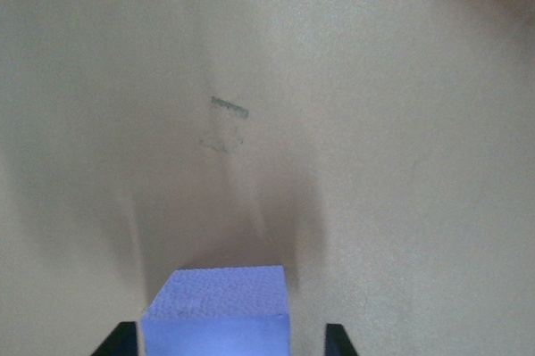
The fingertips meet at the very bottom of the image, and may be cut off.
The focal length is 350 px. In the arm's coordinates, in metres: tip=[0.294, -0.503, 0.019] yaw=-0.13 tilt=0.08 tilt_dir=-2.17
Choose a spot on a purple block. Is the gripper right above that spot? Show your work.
Purple block: pixel (218, 352)
Spot straight below the gripper: (231, 348)
Offset right in the picture ≈ -0.001 m
Offset up in the picture ≈ 0.017 m
Picture right, in the arm's axes = (cos(yaw), sin(yaw)) = (cos(-0.13), sin(-0.13)) = (0.992, -0.130)
Picture up, in the arm's axes = (-sin(yaw), cos(yaw)) = (0.130, 0.992)
Move = offset right × picture right + offset up × picture up = -0.001 × (0.992, -0.130) + 0.017 × (0.130, 0.992) = (0.001, 0.017) m
Target = tip + move = (0.294, -0.503) + (0.001, 0.017) = (0.295, -0.486) m
Distance to move = √(0.001² + 0.017²) = 0.017 m
Lined up (within 0.02 m)? 0.017 < 0.02, so yes
